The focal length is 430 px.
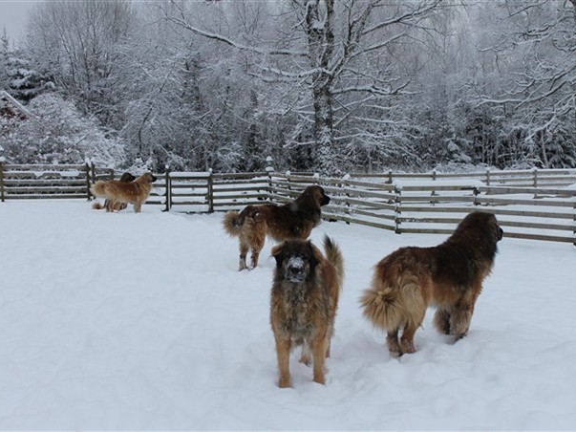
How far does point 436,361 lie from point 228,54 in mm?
18584

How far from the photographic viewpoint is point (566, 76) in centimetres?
2050

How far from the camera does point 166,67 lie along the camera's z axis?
28.0 m

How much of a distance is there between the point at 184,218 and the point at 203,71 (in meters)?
15.5

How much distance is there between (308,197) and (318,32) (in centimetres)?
977

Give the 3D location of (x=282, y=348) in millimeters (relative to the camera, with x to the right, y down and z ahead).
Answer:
(-50, 1144, 3720)

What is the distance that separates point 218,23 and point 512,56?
16.9 meters

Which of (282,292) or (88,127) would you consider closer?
(282,292)

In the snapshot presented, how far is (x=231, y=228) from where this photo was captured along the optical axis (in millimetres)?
8065

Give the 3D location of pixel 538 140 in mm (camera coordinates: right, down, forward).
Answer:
(19347, -5795, 33390)

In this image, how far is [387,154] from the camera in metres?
28.7

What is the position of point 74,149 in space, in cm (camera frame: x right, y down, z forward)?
(-1038, -323, 2093)

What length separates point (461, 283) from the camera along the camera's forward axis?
14.7 feet

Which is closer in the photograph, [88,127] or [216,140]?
[88,127]

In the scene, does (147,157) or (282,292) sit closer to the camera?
(282,292)

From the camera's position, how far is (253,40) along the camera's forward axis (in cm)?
1684

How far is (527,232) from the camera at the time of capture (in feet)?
38.2

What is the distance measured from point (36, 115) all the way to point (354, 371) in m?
21.8

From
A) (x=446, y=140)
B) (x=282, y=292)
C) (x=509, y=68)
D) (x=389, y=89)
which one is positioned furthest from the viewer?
(x=446, y=140)

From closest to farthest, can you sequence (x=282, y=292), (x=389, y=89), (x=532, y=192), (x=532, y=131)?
(x=282, y=292) → (x=532, y=192) → (x=389, y=89) → (x=532, y=131)

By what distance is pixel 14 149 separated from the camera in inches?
797

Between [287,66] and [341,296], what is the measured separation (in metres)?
13.6

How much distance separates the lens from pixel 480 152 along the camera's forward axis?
38879 millimetres
